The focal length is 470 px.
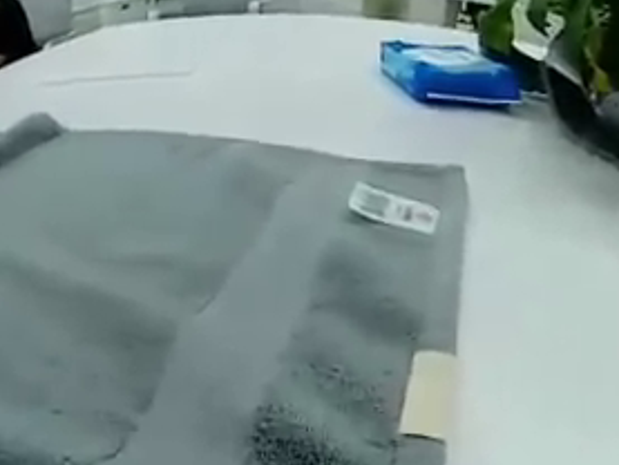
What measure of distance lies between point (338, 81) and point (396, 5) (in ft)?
9.681

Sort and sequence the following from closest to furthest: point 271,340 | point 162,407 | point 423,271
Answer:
point 162,407
point 271,340
point 423,271

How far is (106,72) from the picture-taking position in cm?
63.0

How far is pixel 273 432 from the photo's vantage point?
5.14 inches

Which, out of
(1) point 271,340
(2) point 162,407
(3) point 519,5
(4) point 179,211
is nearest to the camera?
(2) point 162,407

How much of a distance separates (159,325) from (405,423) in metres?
0.098

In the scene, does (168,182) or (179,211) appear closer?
(179,211)

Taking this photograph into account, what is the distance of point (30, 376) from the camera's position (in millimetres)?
148

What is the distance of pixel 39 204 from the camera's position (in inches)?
10.62

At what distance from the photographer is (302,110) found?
0.404 metres

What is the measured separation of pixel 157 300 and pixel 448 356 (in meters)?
0.117

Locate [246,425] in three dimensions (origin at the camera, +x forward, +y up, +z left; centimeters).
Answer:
(13.3, -5.7, 2.0)

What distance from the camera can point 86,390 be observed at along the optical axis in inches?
5.68

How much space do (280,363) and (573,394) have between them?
0.355 feet

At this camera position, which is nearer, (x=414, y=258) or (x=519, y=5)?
(x=414, y=258)

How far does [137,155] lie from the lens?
321 millimetres

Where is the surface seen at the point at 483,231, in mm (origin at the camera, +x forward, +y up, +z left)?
(239, 3, -92)

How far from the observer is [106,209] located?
0.256m

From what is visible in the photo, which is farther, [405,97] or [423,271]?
[405,97]

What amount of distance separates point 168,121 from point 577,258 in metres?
0.337

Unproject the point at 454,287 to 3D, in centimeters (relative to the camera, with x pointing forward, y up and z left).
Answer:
(19.5, -2.3, -6.2)

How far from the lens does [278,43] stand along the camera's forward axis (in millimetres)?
709

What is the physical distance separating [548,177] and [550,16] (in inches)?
6.39
